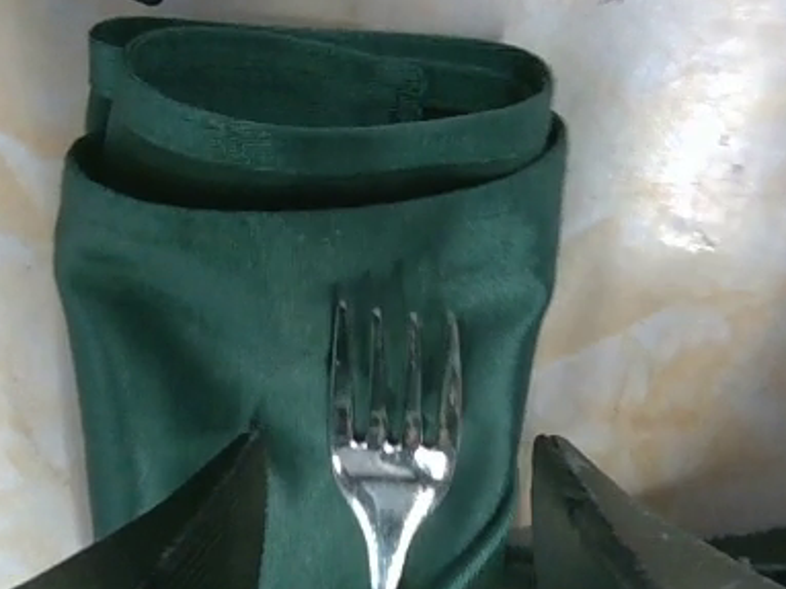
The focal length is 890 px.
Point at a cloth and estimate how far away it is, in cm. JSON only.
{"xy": [304, 161], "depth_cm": 13.4}
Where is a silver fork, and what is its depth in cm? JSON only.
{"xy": [395, 462], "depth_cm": 16.7}
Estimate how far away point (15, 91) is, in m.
0.156
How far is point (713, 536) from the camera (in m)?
0.211
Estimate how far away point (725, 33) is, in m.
0.159
